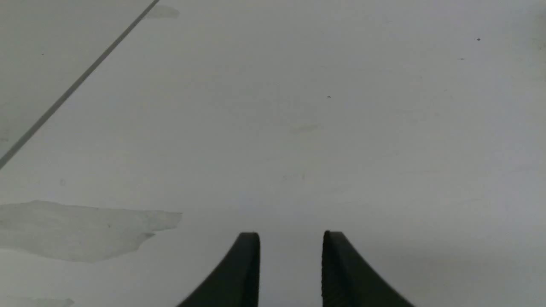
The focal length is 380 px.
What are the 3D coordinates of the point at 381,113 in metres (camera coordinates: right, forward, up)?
(0.094, 0.342, 0.040)

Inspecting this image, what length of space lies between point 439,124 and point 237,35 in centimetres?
27.0

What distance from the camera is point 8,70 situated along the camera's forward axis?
47.9cm

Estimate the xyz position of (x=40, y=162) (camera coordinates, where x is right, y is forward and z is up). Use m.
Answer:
(-0.208, 0.343, -0.004)

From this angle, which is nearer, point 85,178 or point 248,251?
point 248,251

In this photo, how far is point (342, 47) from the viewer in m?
0.428

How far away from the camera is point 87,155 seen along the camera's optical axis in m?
0.343

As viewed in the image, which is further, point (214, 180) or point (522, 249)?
point (214, 180)

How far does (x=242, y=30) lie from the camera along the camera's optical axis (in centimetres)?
48.5

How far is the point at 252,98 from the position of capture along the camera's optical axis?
1.242 ft

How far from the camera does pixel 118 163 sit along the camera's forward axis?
331 mm

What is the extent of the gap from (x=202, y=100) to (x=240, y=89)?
0.131 ft

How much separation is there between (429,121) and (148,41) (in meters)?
0.354

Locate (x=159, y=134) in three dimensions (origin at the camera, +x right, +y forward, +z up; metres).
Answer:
(-0.106, 0.353, 0.022)

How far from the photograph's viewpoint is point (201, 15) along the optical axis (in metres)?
0.530

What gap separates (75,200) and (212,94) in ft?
0.526

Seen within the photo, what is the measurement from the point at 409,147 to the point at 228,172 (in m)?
0.146

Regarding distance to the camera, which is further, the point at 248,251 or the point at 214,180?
the point at 214,180

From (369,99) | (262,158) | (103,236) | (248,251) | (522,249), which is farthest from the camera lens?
(369,99)

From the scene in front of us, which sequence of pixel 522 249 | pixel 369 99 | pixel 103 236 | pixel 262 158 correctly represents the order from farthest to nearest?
pixel 369 99 → pixel 262 158 → pixel 103 236 → pixel 522 249

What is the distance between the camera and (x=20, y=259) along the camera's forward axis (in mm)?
270

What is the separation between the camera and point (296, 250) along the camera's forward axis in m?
0.251

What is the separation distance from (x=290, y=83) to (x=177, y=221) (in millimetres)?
186
